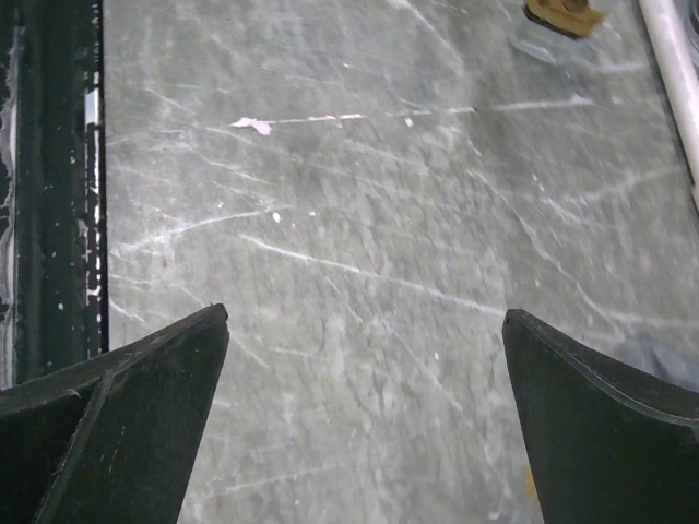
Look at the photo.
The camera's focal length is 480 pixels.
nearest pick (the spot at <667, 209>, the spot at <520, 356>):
The spot at <520, 356>.
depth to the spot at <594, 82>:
0.430 m.
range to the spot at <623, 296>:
0.394 m.
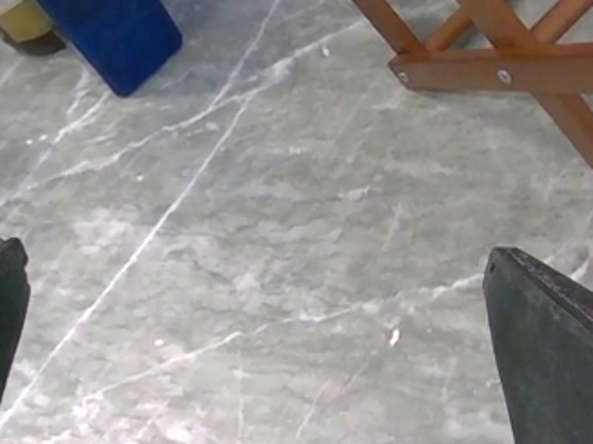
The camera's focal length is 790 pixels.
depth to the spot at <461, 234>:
0.416 m.
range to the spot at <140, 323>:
0.445 m.
